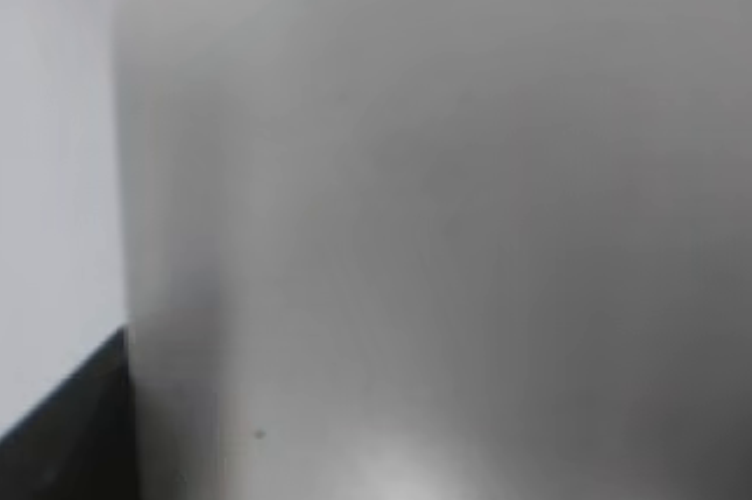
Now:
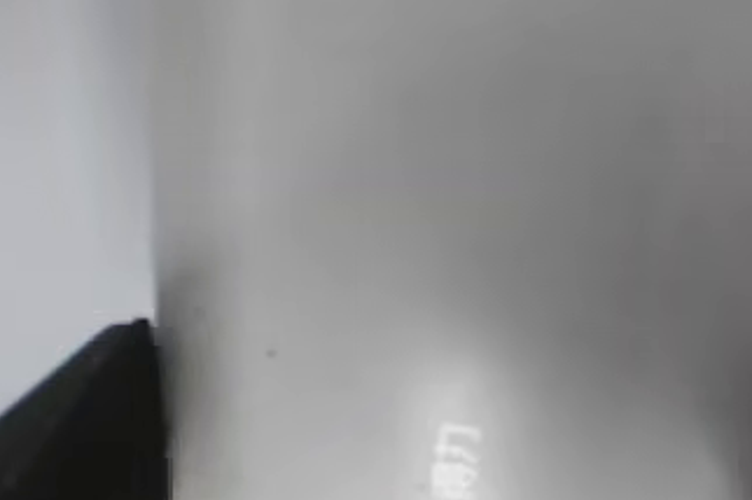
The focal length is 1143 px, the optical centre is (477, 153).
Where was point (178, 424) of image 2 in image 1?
moved
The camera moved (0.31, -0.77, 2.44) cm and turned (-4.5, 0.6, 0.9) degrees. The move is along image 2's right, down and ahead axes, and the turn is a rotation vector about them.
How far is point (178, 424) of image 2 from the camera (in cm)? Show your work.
Same point in image 1: it moved, so can't triangulate
Depth ≈ 11.2 cm
